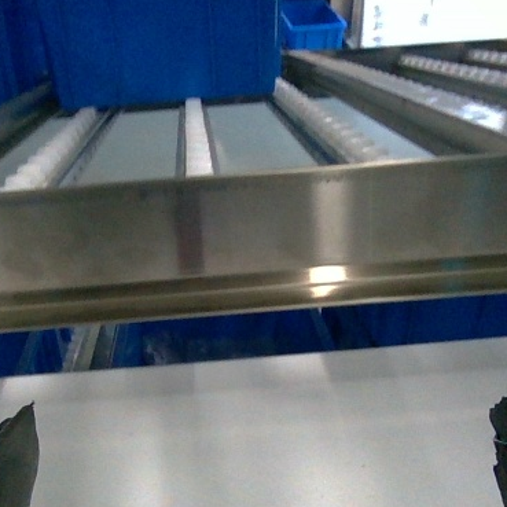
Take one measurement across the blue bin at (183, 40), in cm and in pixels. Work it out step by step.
True size: about 31.5 cm
Opposite edges: (47, 40), (278, 40)
Size in the image = 278 - 47 = 231 px
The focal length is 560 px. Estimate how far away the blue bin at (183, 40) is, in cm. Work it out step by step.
Depth = focal length * true size / size in the image = 560 * 31.5 / 231 = 76.4 cm
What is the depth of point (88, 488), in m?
0.369
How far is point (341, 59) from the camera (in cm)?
123.9
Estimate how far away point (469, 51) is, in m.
1.221
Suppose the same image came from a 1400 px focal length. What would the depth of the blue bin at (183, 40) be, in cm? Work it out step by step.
Depth = focal length * true size / size in the image = 1400 * 31.5 / 231 = 190.9 cm
